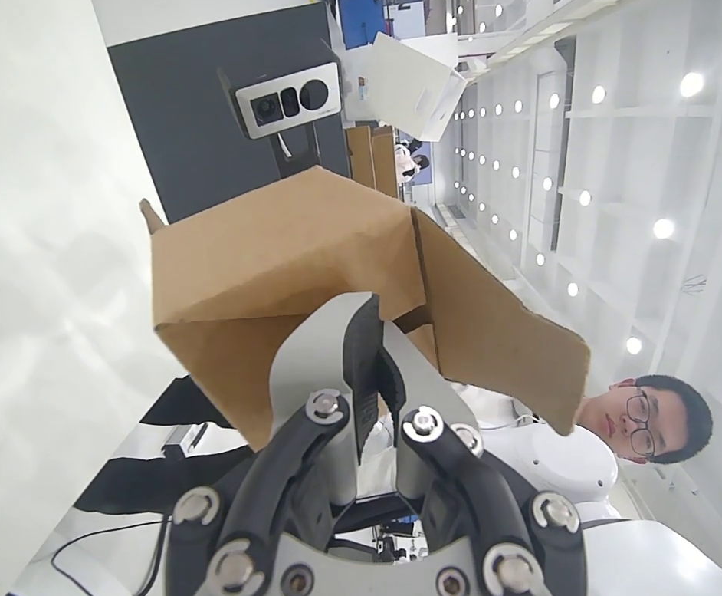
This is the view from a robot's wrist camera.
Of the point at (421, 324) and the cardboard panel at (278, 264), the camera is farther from the point at (421, 324).
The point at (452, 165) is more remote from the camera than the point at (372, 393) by seven hundred forty-two centimetres.
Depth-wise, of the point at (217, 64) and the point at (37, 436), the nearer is the point at (37, 436).
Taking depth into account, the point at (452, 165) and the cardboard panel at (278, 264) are eight hundred eleven centimetres apart.
